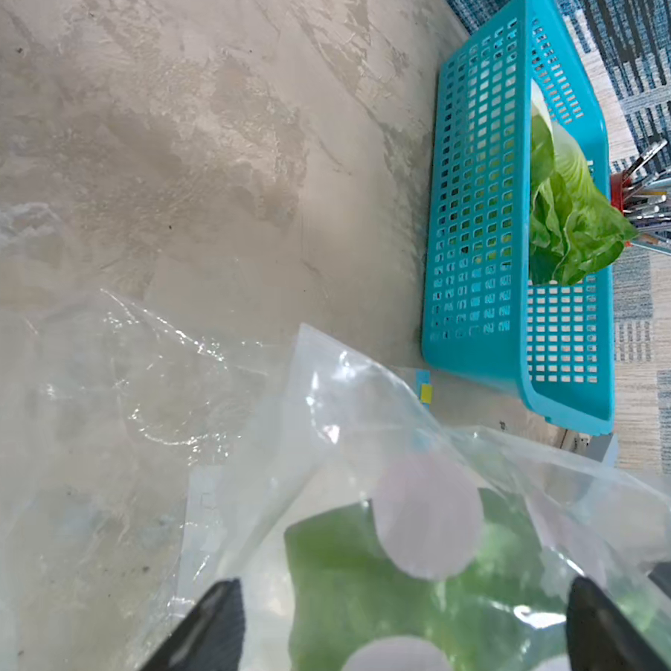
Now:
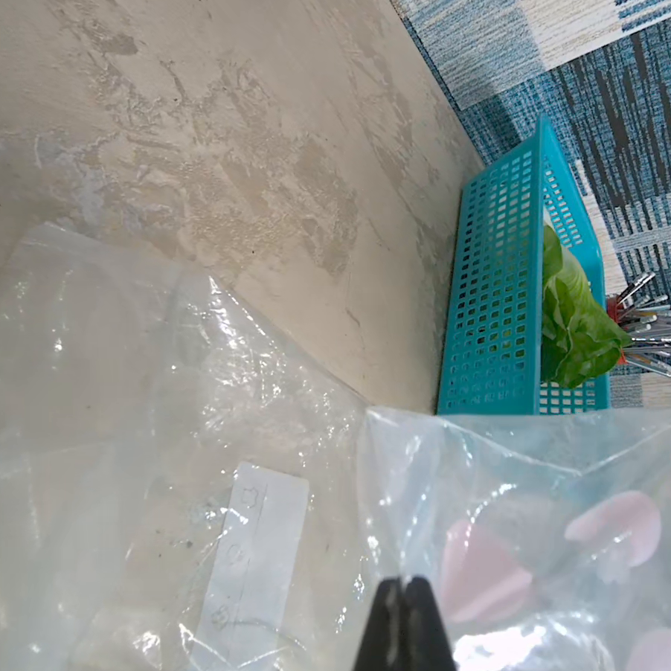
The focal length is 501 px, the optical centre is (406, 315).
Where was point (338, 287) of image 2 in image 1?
[289, 238]
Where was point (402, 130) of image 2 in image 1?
[353, 11]
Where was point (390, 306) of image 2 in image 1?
[357, 241]
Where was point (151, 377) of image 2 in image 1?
[62, 415]
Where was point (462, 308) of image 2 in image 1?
[443, 223]
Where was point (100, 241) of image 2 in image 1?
out of view
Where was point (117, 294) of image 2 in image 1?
out of view
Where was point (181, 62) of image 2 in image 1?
out of view
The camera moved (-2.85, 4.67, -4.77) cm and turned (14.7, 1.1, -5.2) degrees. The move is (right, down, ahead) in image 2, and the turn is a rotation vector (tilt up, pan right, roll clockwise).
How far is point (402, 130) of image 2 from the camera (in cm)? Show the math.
Same point in image 1: (353, 11)
Lens distortion: small, but non-square pixels can throw off triangulation
Depth ~ 46.8 cm
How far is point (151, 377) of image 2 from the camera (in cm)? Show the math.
Same point in image 1: (62, 415)
Lens distortion: small
Corrected for the turn = (62, 415) rotated by (-14.7, -1.1, 5.2) degrees = (4, 525)
Parallax in y = 525 - 377 = 148 px
Pixels from centre = 525 - 315 = 210 px
Depth = (focal length * move down - pixels from centre * move ahead) / parallax = (501 * 4.67 - 210 * (-4.77)) / 148 = (2339.67 - (-1001.7)) / 148 = 3341.37 / 148 = 22.6 cm
